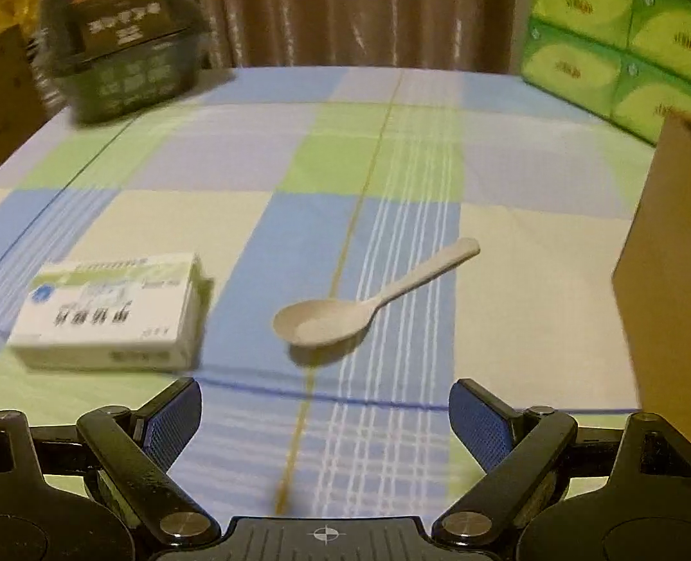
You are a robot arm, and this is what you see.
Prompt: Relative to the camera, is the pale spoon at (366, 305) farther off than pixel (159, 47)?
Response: No

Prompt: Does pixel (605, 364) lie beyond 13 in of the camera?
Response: No

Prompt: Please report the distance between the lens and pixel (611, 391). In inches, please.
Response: About 9.1 in

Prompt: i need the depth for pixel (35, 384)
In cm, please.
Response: About 24.5 cm

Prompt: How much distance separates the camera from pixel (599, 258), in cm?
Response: About 30.2 cm

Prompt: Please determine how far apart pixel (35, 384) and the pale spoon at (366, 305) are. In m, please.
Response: About 0.209 m

